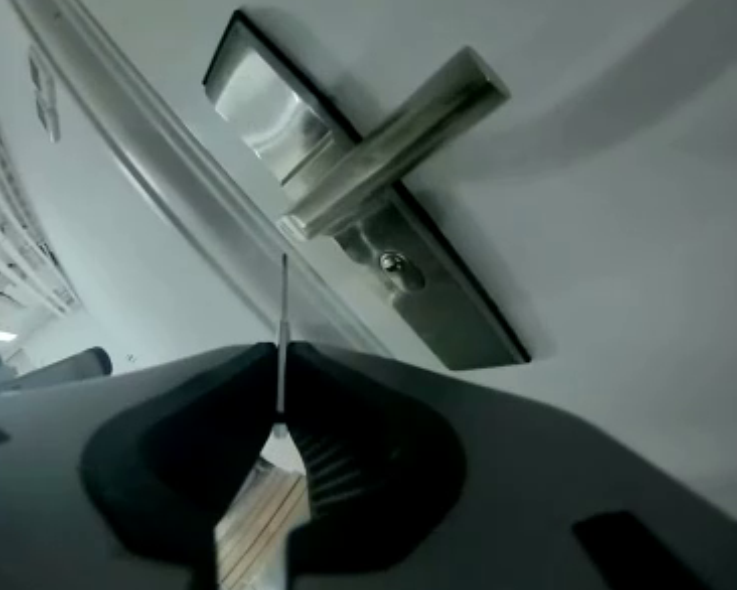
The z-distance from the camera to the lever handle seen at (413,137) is 9.4 cm.
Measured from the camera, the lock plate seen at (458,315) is 23.5 cm away.
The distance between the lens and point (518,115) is 12.9 cm.
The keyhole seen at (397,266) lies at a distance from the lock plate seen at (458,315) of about 5.9 cm.
